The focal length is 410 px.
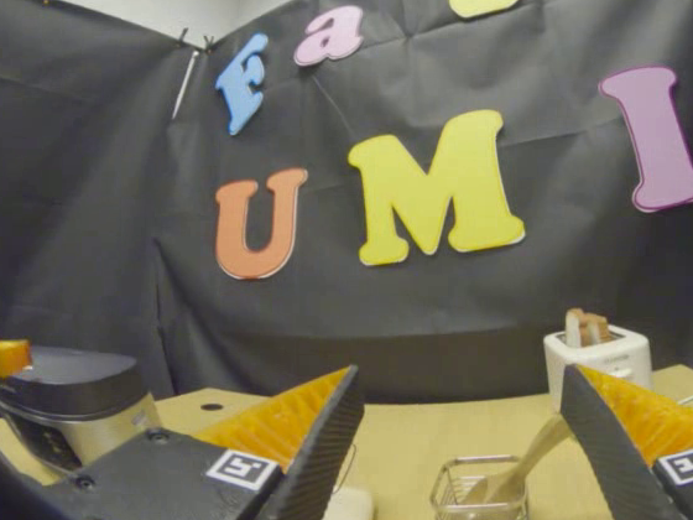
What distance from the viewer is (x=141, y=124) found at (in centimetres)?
129.9

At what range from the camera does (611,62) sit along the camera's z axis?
1.980ft

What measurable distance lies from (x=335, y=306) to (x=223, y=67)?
1.11 m

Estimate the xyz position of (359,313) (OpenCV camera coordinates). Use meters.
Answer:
(0.026, 0.134, 0.898)

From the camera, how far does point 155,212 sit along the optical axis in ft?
4.37

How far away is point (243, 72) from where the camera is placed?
1275 mm

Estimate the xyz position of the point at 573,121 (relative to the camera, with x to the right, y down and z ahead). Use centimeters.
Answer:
(42.7, -30.3, 65.2)

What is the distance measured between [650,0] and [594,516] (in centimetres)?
108.0

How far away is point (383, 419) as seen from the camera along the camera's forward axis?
770 mm

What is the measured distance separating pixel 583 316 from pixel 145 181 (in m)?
1.39

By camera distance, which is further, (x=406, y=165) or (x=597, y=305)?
(x=406, y=165)

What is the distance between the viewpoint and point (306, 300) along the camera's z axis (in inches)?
38.74

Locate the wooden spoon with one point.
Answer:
(520, 472)

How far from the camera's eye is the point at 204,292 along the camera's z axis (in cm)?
117.9

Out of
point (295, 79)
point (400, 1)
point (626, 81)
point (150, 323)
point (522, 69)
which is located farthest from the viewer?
point (150, 323)

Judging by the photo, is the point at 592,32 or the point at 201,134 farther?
the point at 201,134

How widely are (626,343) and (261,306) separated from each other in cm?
86.1

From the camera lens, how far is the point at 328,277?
3.137 feet
